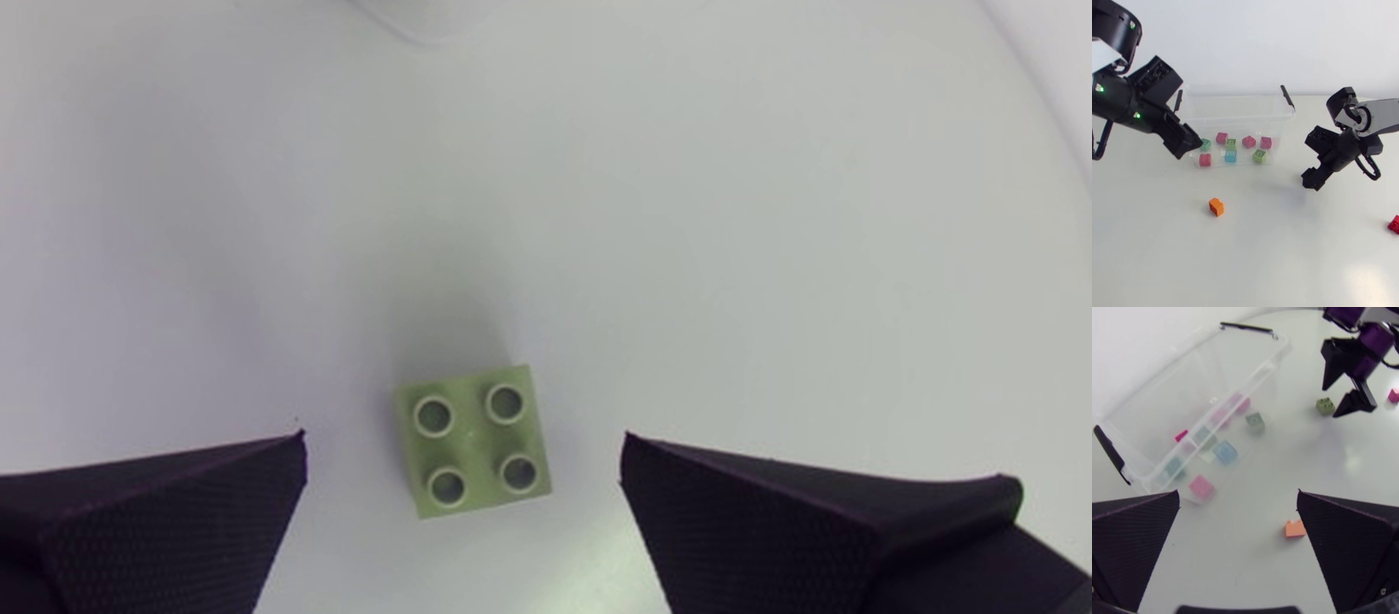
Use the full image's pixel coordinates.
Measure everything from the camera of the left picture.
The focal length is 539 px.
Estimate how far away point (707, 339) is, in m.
0.15
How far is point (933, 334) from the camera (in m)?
0.16
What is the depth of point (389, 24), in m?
0.16
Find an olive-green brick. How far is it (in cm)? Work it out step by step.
Location: (473, 444)
Edges: (405, 453), (541, 429)
Size in the image = sqrt((541 - 405)**2 + (453 - 429)**2) = 138 px
True size ~ 3.1 cm
Distance = focal length * true size / size in the image = 539 * 3.1 / 138 = 12.1 cm
